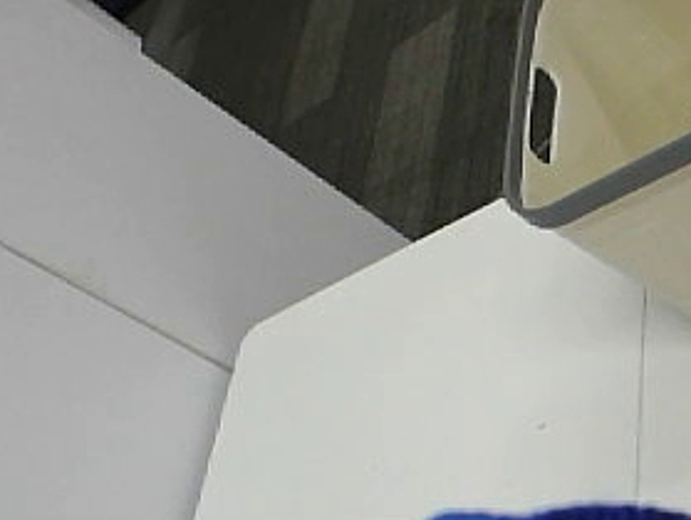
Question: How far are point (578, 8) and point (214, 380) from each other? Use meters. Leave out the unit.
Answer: 0.714

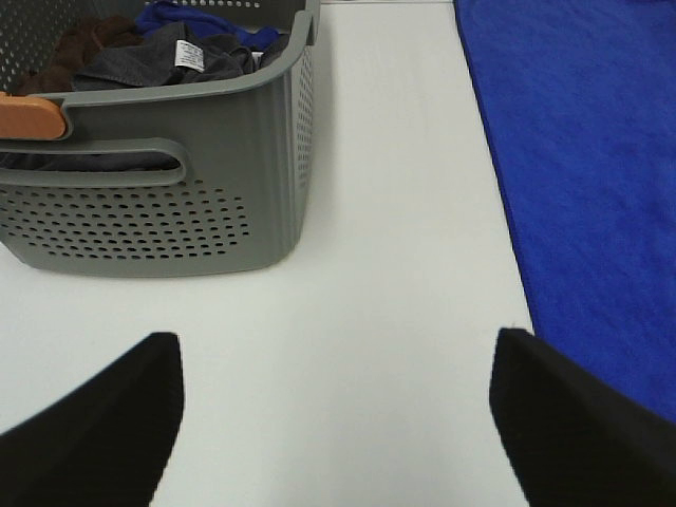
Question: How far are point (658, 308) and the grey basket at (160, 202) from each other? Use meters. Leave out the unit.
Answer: 0.372

